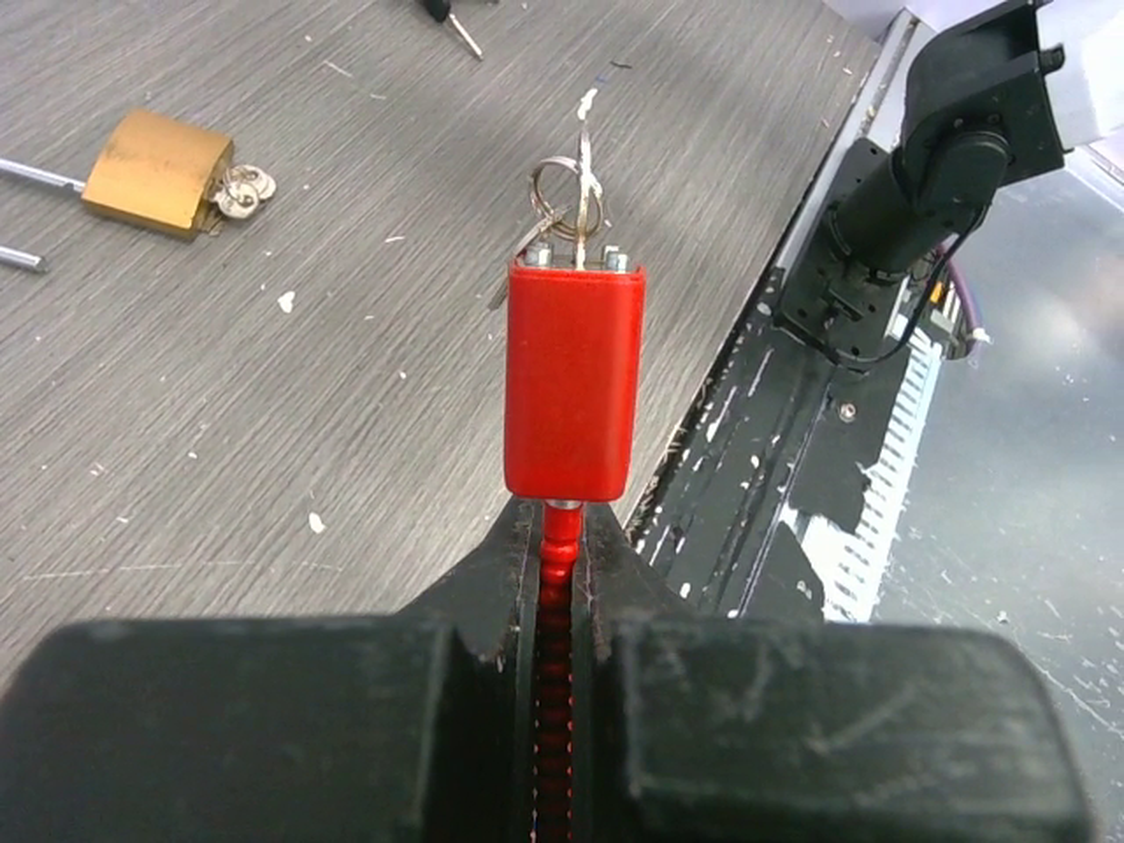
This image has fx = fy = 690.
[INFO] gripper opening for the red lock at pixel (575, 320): 0.017 meters.
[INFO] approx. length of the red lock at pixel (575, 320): 0.030 meters.
